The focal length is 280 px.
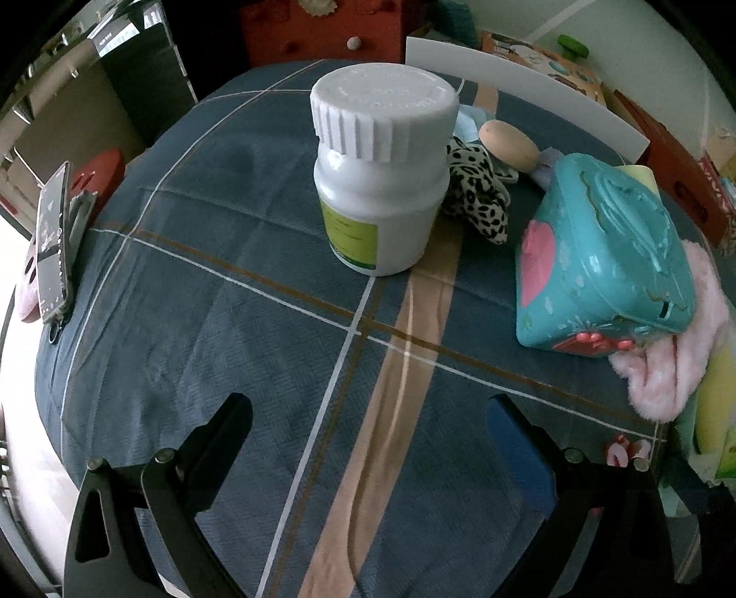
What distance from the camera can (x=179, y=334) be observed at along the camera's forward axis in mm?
141

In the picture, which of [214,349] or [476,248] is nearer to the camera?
[214,349]

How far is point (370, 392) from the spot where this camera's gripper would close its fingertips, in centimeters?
0.3

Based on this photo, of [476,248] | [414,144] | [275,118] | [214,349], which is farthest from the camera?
[275,118]

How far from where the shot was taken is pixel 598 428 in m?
0.117

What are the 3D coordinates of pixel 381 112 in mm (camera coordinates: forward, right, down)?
(64, 4, -57)

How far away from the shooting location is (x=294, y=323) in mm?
144

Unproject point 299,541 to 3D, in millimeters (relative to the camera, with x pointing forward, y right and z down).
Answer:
(105, -34, 112)

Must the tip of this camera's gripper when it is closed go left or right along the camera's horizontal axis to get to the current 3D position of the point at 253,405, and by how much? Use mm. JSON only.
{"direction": "left", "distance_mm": 57}

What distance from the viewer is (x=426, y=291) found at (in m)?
0.150

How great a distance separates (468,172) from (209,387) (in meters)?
0.170

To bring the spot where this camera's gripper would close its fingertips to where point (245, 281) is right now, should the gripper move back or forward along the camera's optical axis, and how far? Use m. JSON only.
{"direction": "forward", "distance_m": 0.022}

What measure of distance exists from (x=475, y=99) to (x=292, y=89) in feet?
0.660

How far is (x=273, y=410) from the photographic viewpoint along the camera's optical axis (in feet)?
0.422

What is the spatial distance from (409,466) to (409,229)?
10.7 cm

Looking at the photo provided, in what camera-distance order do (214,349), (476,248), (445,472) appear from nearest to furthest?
(445,472) → (214,349) → (476,248)

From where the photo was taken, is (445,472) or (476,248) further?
(476,248)

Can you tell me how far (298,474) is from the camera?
0.118 metres

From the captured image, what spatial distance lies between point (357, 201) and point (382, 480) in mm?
121

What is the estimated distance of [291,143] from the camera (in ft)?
0.617

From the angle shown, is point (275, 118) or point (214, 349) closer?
point (214, 349)

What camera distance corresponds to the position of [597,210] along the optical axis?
71mm

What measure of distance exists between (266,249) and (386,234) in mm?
83

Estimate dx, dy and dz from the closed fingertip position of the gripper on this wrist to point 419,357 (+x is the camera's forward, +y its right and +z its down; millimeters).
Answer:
(7, 26, -15)

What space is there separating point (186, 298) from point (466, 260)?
0.560ft

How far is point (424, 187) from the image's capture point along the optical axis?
9.4 cm

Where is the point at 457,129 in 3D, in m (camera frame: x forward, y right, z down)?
(0.169, 0.067, -0.138)
